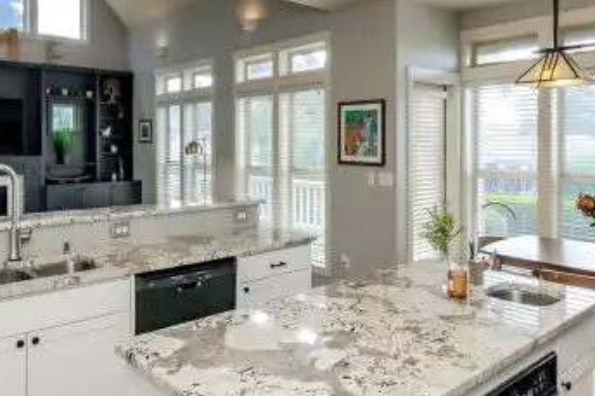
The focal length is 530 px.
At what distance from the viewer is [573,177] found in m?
4.52

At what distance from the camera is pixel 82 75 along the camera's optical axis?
8.00 metres

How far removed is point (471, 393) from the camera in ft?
4.57

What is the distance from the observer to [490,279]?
230 cm

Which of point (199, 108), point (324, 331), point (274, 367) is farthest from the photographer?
point (199, 108)

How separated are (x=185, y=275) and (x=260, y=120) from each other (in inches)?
142

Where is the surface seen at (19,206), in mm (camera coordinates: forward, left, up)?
(2741, 1413, -37)

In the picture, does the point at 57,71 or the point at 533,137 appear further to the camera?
the point at 57,71

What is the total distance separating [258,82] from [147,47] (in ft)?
9.28

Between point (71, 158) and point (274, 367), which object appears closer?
point (274, 367)

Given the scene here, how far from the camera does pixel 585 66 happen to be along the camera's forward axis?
14.2 feet

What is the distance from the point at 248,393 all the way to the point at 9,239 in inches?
79.0

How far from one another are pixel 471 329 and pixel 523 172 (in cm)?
358

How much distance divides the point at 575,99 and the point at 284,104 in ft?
9.33

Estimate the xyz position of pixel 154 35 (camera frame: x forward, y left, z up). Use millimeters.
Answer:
(7685, 2096, 2406)

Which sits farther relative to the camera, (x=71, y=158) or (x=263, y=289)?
(x=71, y=158)

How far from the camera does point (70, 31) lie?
806cm

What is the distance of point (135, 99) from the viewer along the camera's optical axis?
833cm

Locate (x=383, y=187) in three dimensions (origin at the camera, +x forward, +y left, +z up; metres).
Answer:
(4.81, -0.78, 0.10)

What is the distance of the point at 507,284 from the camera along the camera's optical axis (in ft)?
7.20

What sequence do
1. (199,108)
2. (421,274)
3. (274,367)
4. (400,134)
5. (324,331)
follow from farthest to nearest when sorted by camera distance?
(199,108)
(400,134)
(421,274)
(324,331)
(274,367)

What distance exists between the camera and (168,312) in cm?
265

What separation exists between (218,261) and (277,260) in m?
0.44
